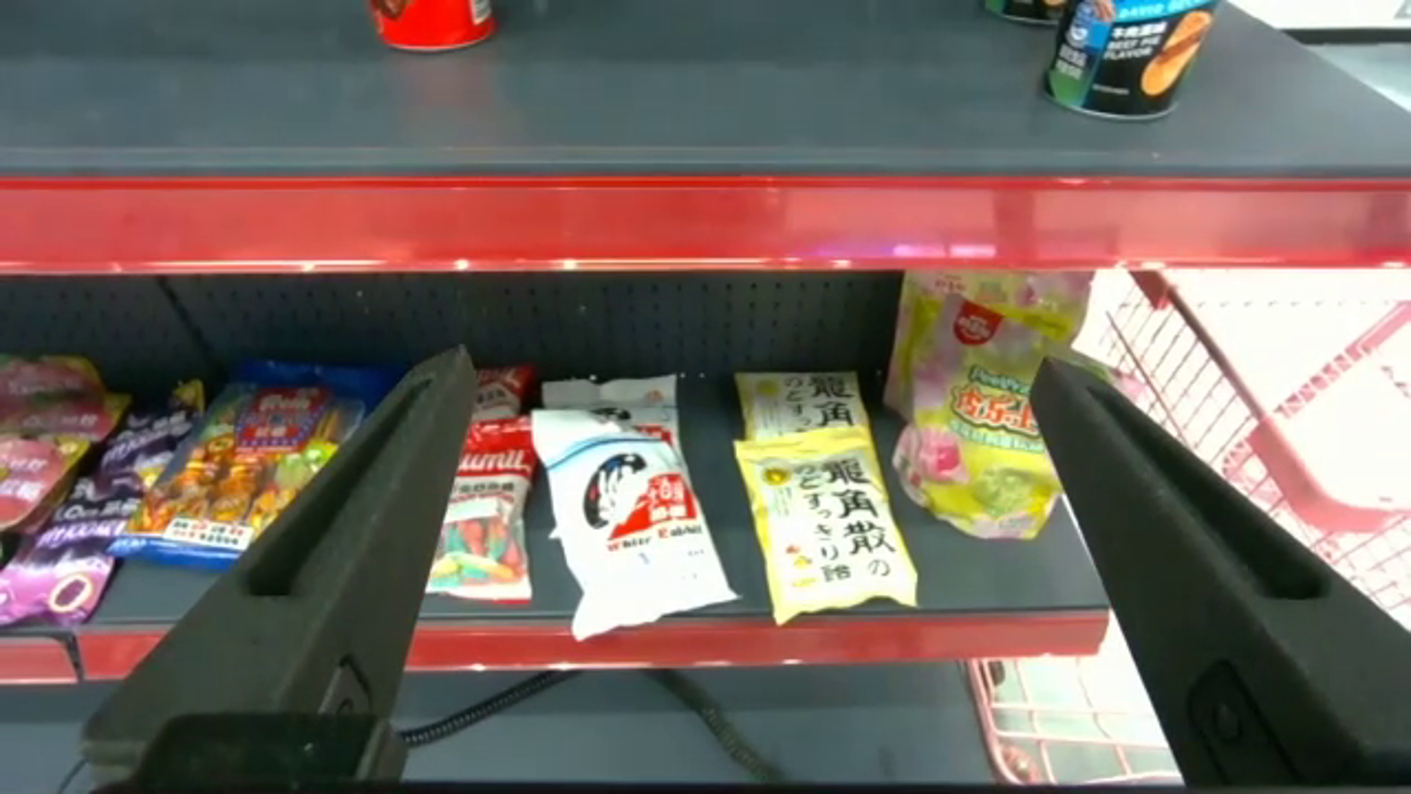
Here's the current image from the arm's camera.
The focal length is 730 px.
Does the pale yellow bag near 823,497 have a width larger than 5 centimetres? Answer yes or no.

yes

how far is it the pale yellow bag near 823,497 to the white bag near 629,519
Round it.

The 3D distance between the pale yellow bag near 823,497 and the white bag near 629,519 comes to 17 centimetres.

